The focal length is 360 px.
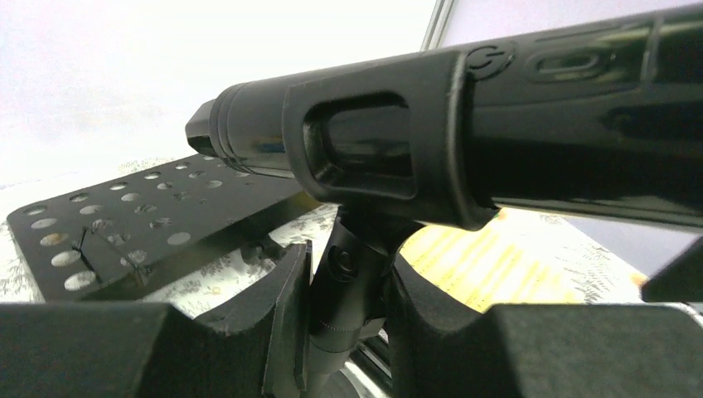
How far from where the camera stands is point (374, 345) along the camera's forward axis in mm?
337

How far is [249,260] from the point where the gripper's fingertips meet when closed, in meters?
0.284

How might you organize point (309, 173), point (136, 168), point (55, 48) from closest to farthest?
point (309, 173)
point (55, 48)
point (136, 168)

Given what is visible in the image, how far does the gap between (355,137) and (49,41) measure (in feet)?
1.514

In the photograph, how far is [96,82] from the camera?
426mm

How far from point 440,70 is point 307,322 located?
93 millimetres

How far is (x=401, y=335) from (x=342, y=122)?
0.060m

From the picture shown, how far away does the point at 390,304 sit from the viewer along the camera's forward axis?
4.72 inches

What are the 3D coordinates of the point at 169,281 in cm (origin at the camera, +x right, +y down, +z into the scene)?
(-15.0, 6.4, 29.0)

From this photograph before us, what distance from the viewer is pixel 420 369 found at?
7.3 cm

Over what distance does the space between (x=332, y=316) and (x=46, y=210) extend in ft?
1.471

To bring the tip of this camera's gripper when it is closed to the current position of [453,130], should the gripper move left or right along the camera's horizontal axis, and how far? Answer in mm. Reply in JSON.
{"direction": "right", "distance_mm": 21}

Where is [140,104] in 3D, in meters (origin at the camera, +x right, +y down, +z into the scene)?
(-0.286, -0.133, 0.475)

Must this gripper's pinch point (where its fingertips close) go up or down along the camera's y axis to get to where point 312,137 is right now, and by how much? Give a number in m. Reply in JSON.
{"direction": "up", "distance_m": 0.035}

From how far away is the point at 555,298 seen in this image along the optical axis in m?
0.481

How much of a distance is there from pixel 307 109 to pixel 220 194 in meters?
0.381

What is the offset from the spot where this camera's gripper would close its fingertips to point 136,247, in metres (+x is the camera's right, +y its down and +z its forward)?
(-0.208, 0.025, 0.193)

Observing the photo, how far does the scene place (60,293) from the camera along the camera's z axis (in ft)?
0.934

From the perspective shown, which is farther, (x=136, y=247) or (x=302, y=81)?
(x=136, y=247)

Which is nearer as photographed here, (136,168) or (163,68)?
(163,68)

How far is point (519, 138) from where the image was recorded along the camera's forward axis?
62 mm

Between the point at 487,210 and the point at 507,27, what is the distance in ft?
2.412

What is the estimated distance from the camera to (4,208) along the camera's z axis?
1.345 feet

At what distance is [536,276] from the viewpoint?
50.5 cm

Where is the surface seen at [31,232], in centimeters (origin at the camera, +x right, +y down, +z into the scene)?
(-32.8, 3.0, 35.9)

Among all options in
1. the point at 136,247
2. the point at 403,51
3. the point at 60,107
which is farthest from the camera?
the point at 403,51

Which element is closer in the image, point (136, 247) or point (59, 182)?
point (136, 247)
